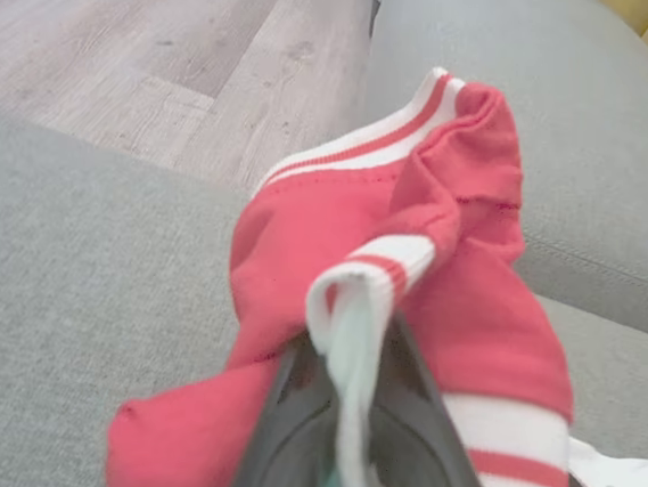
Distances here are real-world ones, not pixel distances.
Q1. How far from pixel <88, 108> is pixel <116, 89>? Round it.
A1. 4 in

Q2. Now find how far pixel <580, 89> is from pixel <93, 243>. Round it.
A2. 25 in

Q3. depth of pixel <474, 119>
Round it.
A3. 4 in

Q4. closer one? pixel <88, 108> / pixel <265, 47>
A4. Pixel <88, 108>

